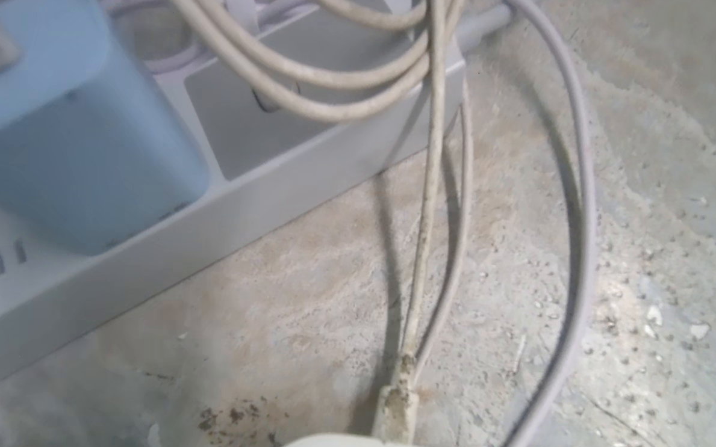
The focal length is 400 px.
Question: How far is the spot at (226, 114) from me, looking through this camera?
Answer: 12.5 cm.

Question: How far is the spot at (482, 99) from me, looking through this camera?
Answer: 15.6 cm.

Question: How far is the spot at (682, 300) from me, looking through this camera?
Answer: 12.4 cm.

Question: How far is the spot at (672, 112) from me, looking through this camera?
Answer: 14.7 cm.

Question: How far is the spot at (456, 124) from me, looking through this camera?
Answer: 15.3 cm.

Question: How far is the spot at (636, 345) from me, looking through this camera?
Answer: 12.0 cm.

